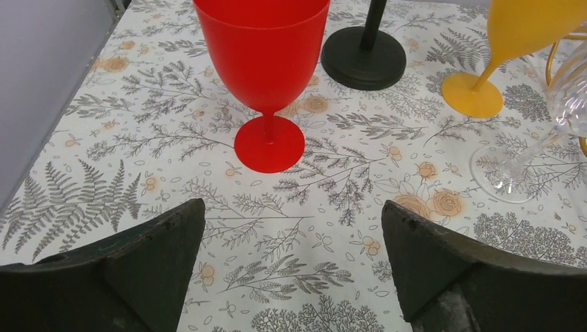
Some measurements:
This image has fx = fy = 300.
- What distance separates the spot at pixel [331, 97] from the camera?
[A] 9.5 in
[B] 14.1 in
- [B] 14.1 in
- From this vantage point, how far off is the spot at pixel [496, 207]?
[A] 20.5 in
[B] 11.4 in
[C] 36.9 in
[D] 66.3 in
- [B] 11.4 in
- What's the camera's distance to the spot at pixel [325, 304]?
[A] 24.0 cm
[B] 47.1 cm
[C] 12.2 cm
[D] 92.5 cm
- [A] 24.0 cm
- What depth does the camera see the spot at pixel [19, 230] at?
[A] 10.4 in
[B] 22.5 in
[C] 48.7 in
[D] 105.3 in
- [A] 10.4 in
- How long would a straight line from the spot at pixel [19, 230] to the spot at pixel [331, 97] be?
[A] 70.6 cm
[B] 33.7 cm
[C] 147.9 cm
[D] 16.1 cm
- [B] 33.7 cm
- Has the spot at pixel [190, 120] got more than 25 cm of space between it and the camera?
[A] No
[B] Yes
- [B] Yes
